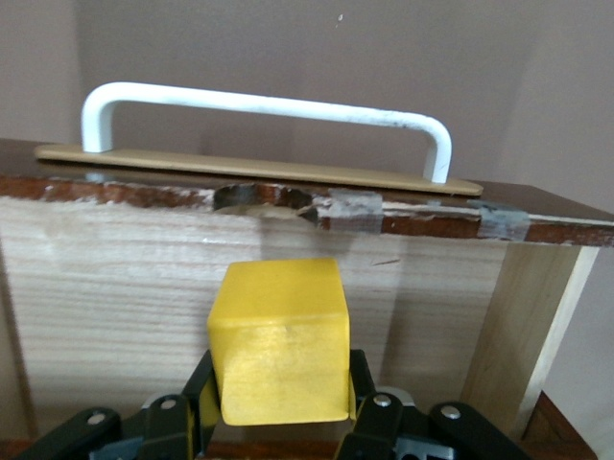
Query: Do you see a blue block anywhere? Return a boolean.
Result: false
Query: In three-dimensional space, how far apart are the yellow block at (279,339) and point (282,350)? (Unit: cm)
Result: ~0.4 cm
Query: How far would I have to move to get from point (367,112) to point (14,331) in a straight line? (Unit: cm)
Result: ~24.0 cm
